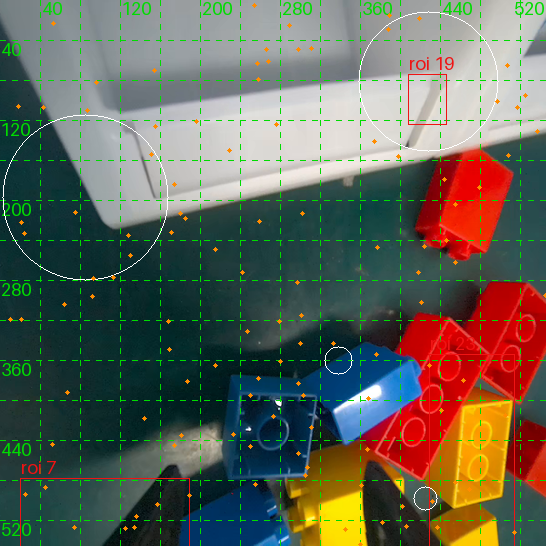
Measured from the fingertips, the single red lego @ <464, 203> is 13cm away.
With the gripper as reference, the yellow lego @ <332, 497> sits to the right.
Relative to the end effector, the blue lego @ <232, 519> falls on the left.
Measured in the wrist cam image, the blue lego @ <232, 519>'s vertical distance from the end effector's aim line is 4cm down.
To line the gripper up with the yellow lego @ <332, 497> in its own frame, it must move 4cm down.
